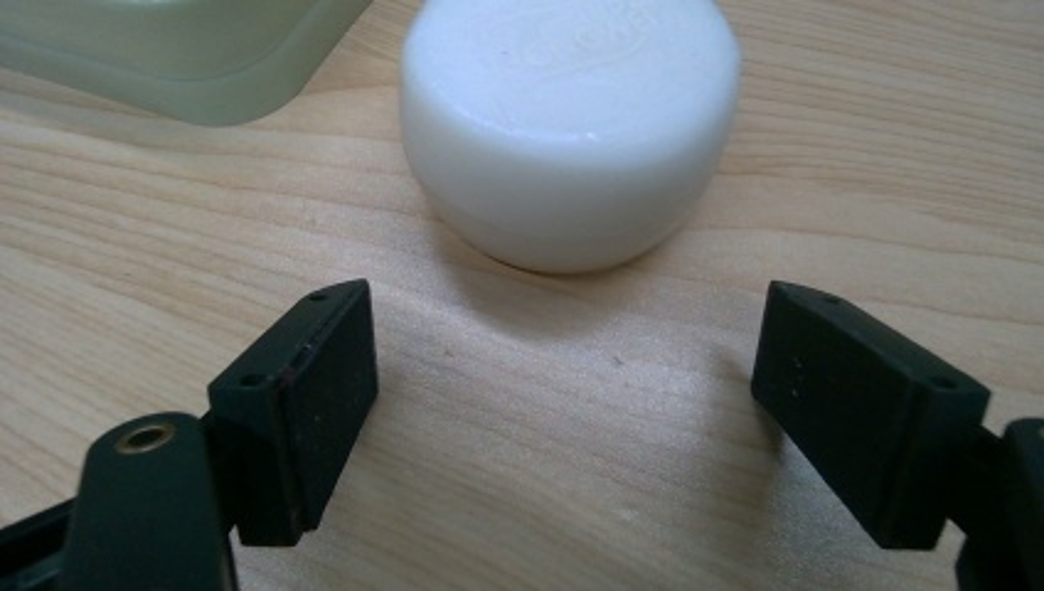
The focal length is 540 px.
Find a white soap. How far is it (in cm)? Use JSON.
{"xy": [570, 121], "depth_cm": 8.8}
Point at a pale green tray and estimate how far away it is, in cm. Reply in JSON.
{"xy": [185, 57], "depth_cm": 12.0}
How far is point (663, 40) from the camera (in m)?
0.097
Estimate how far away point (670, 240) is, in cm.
12.1
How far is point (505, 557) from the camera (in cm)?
9.2
